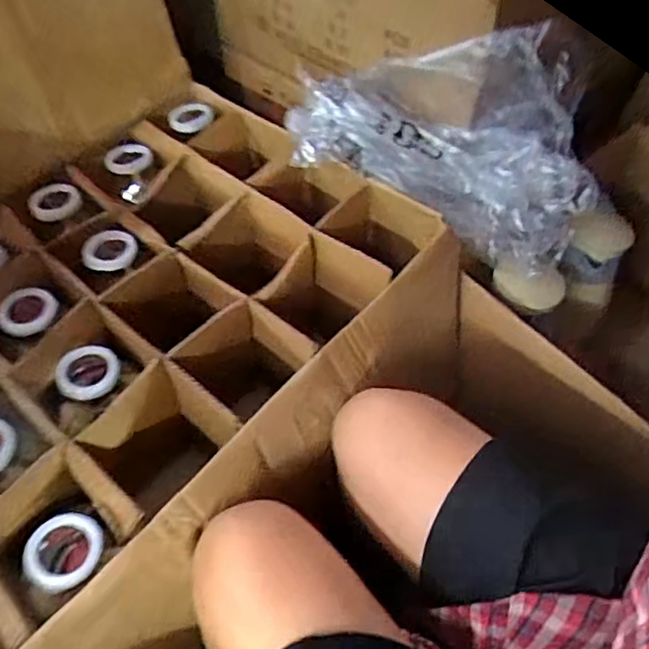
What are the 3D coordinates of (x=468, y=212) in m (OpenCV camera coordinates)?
(0.177, -0.137, 0.747)

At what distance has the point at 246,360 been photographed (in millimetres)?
783

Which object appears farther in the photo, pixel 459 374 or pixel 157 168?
pixel 157 168

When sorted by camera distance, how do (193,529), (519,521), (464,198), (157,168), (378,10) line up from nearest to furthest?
(519,521), (193,529), (378,10), (464,198), (157,168)

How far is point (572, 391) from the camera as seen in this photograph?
2.282ft

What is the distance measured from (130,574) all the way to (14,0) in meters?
0.631

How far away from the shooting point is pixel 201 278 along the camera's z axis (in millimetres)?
685

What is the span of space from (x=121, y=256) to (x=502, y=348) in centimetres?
45.8

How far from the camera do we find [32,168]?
762mm

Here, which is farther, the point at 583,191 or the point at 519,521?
the point at 583,191

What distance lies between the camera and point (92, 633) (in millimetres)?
493

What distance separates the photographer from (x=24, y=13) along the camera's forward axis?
70.8 centimetres

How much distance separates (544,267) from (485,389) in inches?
6.61

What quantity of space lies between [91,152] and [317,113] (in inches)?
12.78

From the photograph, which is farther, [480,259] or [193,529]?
[480,259]

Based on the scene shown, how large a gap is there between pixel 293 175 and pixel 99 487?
0.429 metres

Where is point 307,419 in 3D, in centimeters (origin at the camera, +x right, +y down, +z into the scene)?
(-1.7, 9.2, 58.7)

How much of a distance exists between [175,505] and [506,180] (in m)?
0.508

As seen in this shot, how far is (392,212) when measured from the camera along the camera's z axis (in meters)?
0.759

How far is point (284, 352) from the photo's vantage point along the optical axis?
675mm

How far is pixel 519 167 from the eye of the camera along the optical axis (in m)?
0.712

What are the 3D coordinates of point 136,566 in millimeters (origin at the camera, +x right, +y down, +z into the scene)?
(-152, 196, 494)

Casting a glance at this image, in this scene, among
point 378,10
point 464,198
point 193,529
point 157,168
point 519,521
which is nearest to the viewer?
point 519,521
